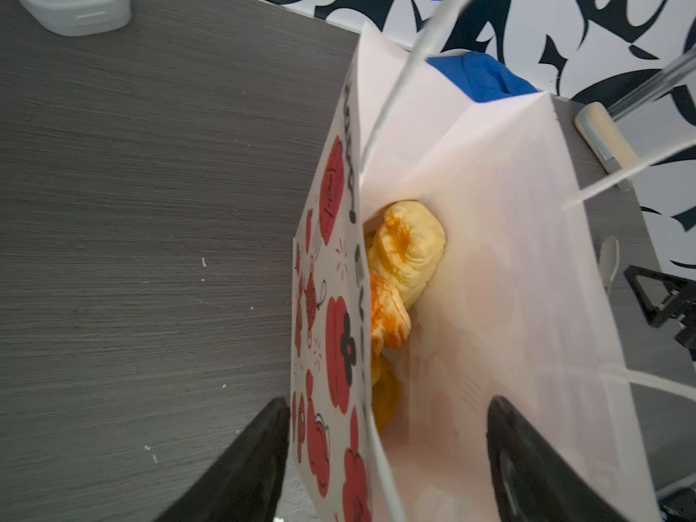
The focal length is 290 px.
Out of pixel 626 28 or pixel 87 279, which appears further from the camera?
pixel 626 28

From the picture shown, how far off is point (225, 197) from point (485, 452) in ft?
1.137

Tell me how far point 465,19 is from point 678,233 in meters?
0.643

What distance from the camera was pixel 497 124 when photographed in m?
0.160

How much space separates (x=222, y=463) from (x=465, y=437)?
207 millimetres

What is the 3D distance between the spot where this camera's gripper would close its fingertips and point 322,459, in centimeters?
11.1

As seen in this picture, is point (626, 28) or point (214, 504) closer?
point (214, 504)

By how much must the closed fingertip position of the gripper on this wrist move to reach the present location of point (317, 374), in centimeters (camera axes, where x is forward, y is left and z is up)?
(10.2, 3.0, -2.2)

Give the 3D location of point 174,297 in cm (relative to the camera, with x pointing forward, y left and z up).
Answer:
(31.7, 17.0, -3.3)

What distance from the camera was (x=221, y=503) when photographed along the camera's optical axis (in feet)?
0.220

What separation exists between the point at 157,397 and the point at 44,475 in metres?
0.079

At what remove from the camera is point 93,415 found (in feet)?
0.927

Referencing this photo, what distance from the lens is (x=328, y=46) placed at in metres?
0.448

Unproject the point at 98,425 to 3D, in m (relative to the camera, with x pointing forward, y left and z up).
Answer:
(0.282, 0.207, -0.129)

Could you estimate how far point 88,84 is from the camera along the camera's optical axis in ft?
1.132

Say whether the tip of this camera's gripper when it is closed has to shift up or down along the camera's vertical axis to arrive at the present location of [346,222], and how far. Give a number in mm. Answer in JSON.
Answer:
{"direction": "up", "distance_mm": 64}

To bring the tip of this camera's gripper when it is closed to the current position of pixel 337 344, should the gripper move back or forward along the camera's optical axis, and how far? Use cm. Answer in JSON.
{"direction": "forward", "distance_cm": 6.3}

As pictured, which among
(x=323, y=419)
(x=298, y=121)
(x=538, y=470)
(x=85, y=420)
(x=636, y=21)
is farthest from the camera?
(x=636, y=21)

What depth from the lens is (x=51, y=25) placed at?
0.338 meters

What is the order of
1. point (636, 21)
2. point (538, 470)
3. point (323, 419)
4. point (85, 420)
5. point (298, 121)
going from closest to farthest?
point (538, 470)
point (323, 419)
point (85, 420)
point (298, 121)
point (636, 21)

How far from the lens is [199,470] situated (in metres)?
0.289

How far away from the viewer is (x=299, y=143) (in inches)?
15.52

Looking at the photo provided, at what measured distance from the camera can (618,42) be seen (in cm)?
50.9

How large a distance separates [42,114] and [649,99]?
42.92 inches

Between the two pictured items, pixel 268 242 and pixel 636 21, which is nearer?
pixel 268 242

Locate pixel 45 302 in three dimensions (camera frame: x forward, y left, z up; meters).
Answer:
(0.292, 0.259, -0.032)

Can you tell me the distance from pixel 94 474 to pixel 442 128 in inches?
14.51
